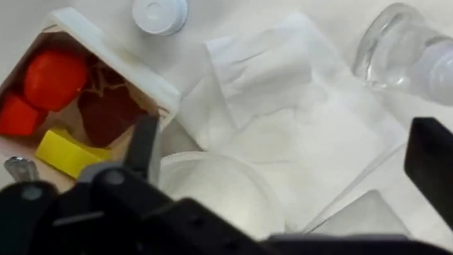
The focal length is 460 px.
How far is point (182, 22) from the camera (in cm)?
41.5
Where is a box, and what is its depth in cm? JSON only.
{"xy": [154, 87], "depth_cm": 40.0}
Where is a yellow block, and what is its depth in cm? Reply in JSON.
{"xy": [61, 152], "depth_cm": 42.9}
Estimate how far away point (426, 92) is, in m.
0.365
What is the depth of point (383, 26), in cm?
41.5
